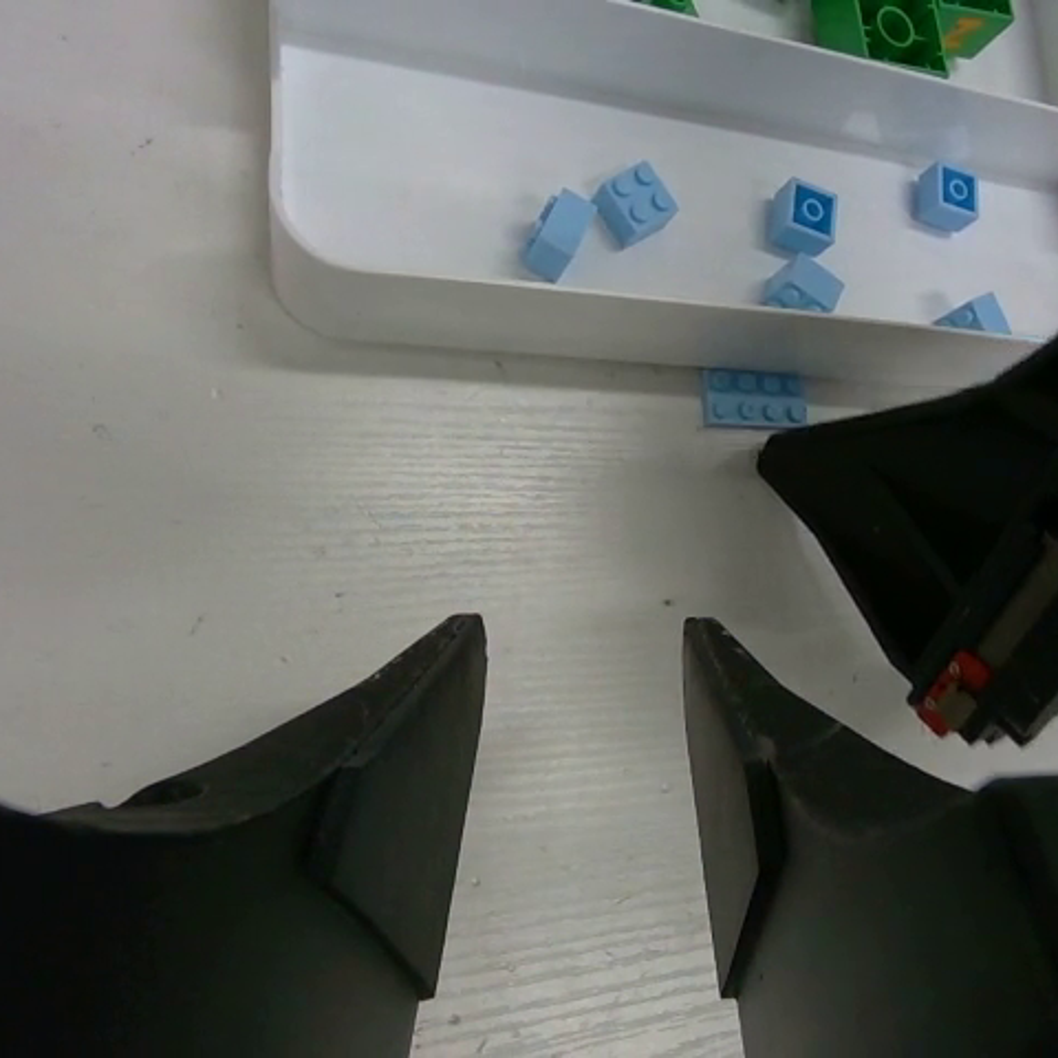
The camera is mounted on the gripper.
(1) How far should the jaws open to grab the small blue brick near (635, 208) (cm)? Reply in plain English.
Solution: A grasp on the small blue brick near (635, 208) requires a jaw opening of about 1.8 cm.
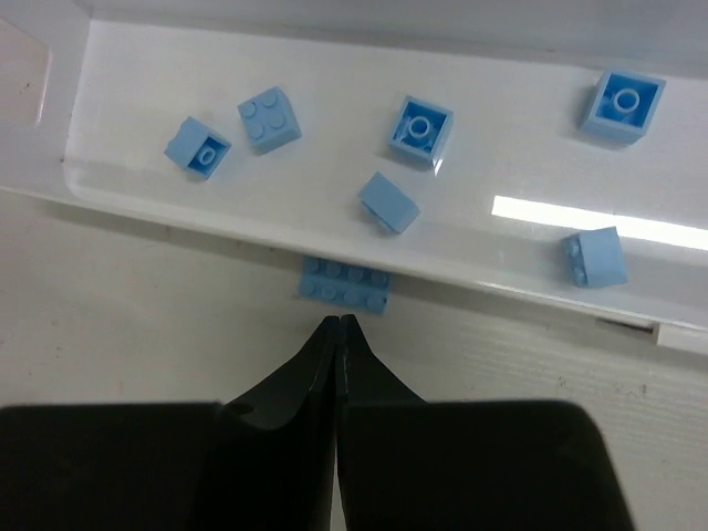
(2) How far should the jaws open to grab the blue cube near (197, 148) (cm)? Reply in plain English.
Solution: A grasp on the blue cube near (197, 148) requires a jaw opening of about 1.7 cm.
